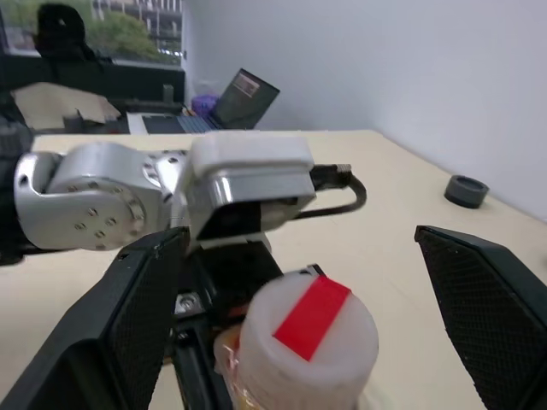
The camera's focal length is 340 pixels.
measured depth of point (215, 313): 13.6 centimeters
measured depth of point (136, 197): 18.6 centimeters
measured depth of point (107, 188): 17.9 centimeters
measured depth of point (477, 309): 7.5 centimeters
